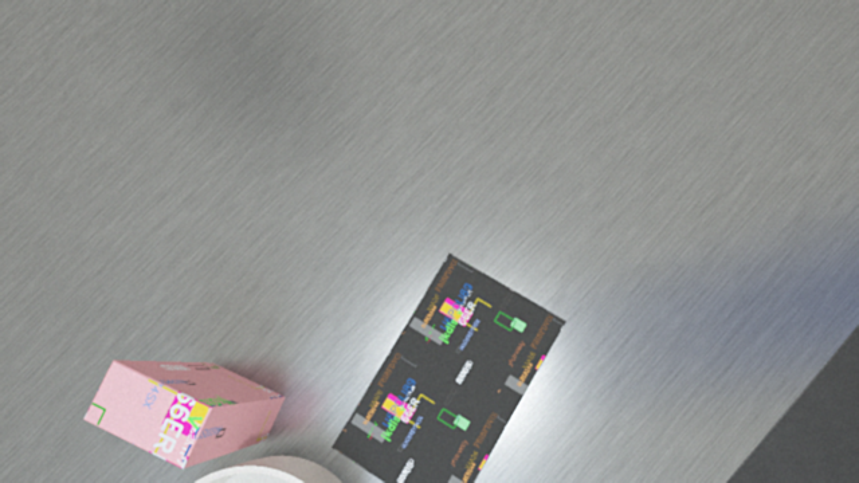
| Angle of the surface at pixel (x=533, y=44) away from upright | 90 degrees |
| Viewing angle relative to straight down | 12 degrees |
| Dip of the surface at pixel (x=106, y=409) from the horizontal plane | 0 degrees |
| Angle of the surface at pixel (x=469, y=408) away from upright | 90 degrees |
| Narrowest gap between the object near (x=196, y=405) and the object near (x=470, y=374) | 0.05 meters |
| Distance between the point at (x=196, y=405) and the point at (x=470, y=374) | 0.19 meters |
